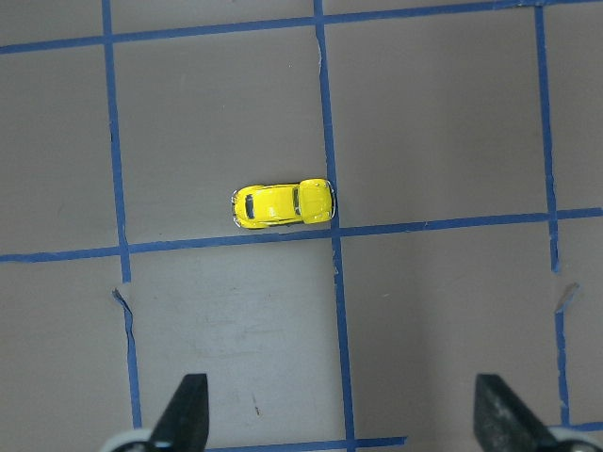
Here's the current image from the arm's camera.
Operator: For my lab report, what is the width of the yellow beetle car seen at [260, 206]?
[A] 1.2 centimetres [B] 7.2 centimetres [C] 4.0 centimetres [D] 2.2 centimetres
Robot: C
